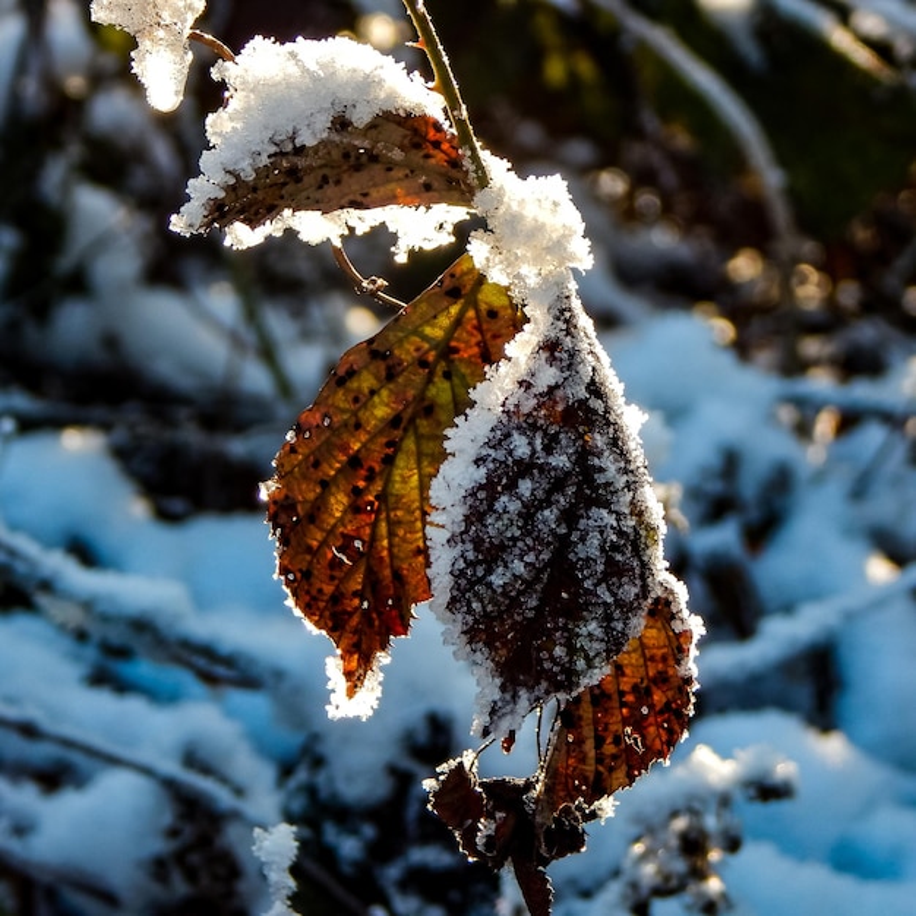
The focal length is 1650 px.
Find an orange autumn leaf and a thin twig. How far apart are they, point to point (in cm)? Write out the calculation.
Orange autumn leaf: pixel (381, 463), depth ≈ 25.4 cm
Thin twig: pixel (365, 281), depth ≈ 25.2 cm
Offset across the image ≈ 2.8 cm
Depth offset = 25.4 − 25.2 = 0.2 cm
Total distance = √(offset across the image² + depth offset²) = √(2.8² + 0.2²) = 2.8 cm
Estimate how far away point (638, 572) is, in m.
0.239
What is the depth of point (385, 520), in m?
0.256
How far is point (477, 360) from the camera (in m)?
0.252
